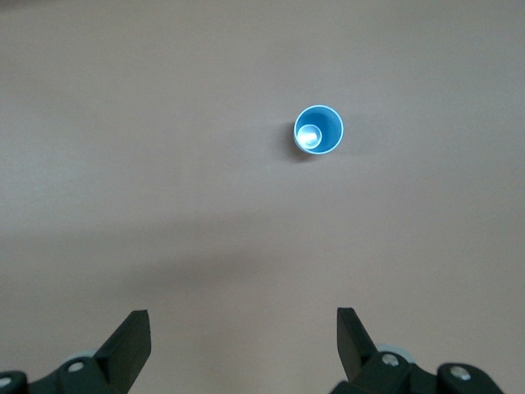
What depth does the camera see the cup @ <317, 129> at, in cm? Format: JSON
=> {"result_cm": 58.7}
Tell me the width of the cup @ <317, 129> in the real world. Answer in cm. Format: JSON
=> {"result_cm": 9.0}
